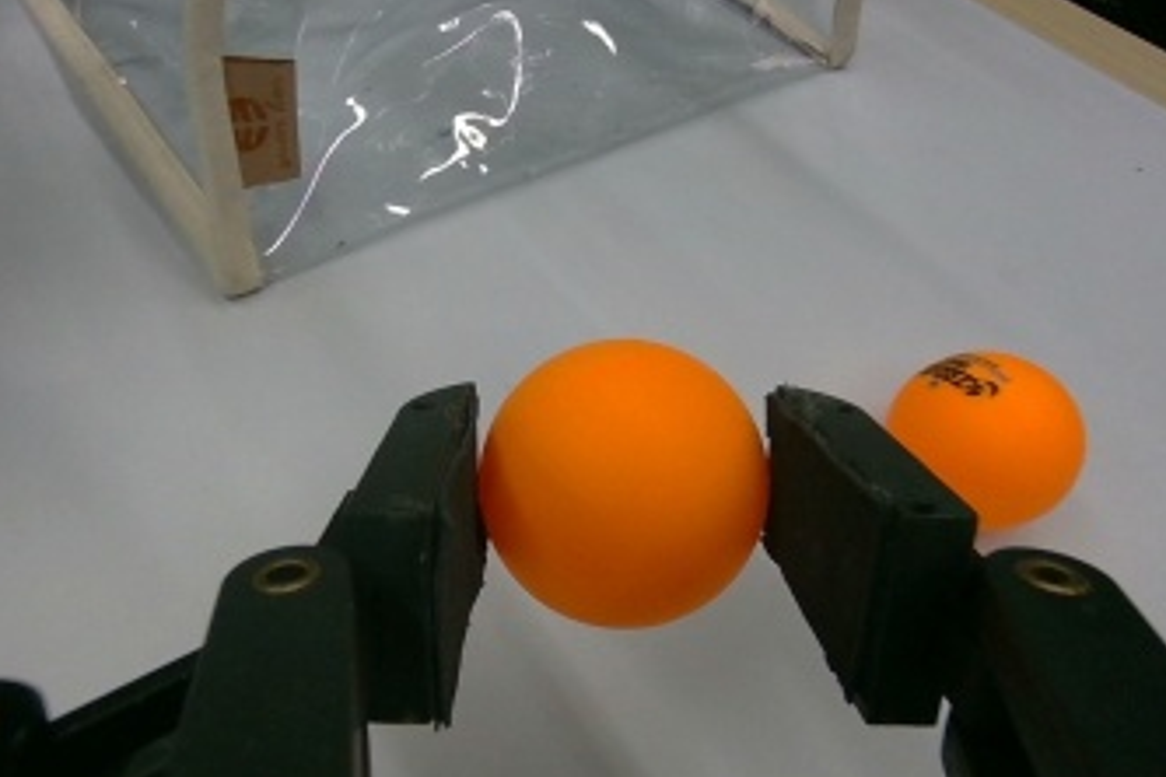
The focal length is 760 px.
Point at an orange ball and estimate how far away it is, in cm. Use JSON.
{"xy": [621, 481], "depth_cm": 7.5}
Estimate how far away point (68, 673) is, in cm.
14.5
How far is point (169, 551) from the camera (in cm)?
16.2
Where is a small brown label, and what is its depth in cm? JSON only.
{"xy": [257, 78], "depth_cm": 18.3}
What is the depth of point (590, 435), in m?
0.076
